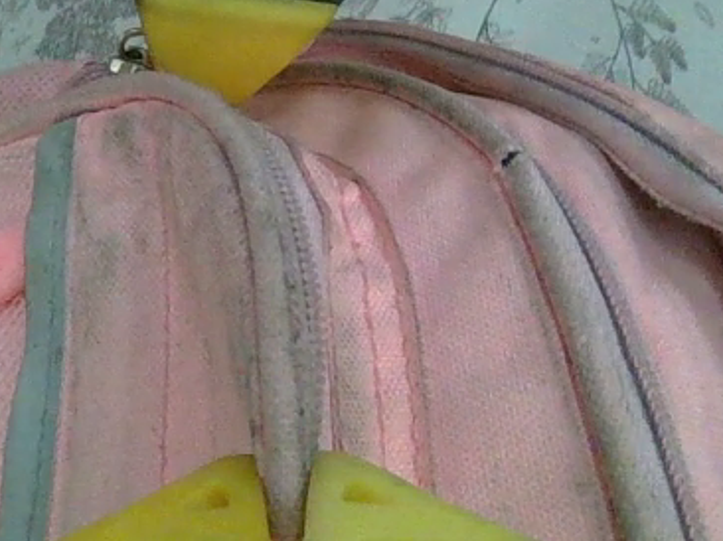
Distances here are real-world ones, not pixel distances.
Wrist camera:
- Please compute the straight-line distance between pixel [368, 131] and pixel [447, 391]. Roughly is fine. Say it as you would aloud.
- Fifty-one millimetres.
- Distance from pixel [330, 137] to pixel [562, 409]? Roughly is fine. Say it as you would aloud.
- Sixty-three millimetres.
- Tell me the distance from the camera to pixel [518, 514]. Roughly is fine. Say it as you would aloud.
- One hundred twelve millimetres.
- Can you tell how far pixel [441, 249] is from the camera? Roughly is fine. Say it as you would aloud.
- One hundred thirty millimetres.
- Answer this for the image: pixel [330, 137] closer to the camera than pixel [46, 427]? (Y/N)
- N.
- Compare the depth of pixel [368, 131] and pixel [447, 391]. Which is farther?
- Pixel [368, 131].
